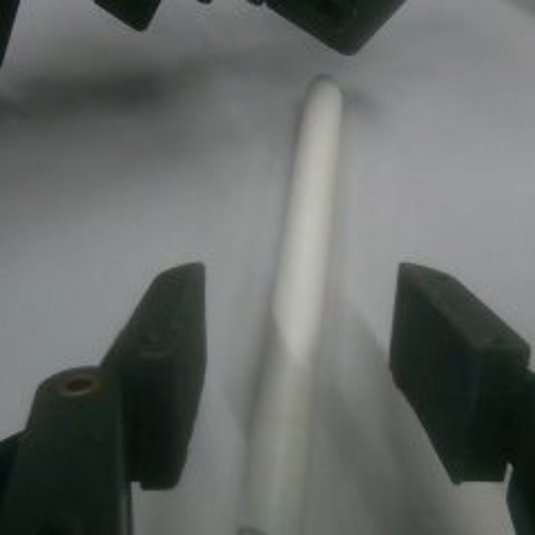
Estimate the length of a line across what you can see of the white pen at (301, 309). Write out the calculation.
True size ≈ 1.2 cm
Opposite edges: (272, 306), (321, 312)
Apparent size = √((321 - 272)² + (312 - 306)²) = 49 px
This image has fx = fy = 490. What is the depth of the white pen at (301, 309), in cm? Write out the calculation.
Depth = focal length × true size / apparent size = 490 × 1.2 / 49 = 12.0 cm
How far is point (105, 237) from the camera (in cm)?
14.8
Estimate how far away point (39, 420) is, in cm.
5.8
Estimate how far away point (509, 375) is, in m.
0.067
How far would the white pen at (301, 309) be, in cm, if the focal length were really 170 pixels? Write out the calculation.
Depth = focal length × true size / apparent size = 170 × 1.2 / 49 = 4.2 cm
